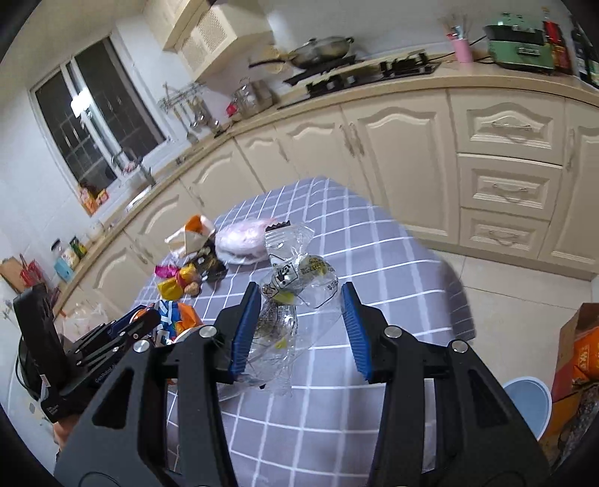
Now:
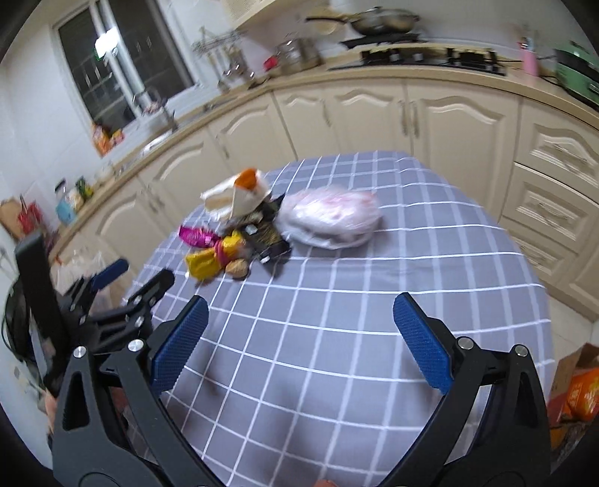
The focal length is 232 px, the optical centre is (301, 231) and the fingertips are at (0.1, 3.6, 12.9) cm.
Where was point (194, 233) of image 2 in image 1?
[165, 269]
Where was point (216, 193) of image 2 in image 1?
[174, 237]
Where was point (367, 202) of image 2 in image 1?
[265, 226]
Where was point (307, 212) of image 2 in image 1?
[228, 241]
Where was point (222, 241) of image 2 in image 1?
[179, 271]
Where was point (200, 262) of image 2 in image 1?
[168, 287]
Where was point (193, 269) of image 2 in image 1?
[163, 294]
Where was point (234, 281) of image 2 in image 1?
[191, 298]
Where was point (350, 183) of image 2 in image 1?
[272, 213]
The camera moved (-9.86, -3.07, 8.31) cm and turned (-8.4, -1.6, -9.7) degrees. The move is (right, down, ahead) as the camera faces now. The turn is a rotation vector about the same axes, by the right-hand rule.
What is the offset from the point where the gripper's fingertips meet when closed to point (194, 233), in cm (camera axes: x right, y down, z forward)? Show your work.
In image 1: (165, 269)
Lens distortion: too large to triangulate
Estimated depth ≈ 30.6 cm
Right of the camera ≈ -15.2 cm
Down from the camera ≈ 0.2 cm
From the fingertips = (right, down, depth) - fingertips = (-15.2, 0.2, 30.6) - (0.1, 3.6, 12.9) = (-15.3, -3.4, 17.7) cm
Between the fingers? no
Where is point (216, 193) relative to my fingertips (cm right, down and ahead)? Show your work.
In image 1: (174, 237)
Lens distortion: too large to triangulate
Estimated depth ≈ 28.7 cm
Right of the camera ≈ -11.1 cm
Down from the camera ≈ -5.1 cm
From the fingertips = (right, down, depth) - fingertips = (-11.1, -5.1, 28.7) - (0.1, 3.6, 12.9) = (-11.2, -8.7, 15.8) cm
Between the fingers? no
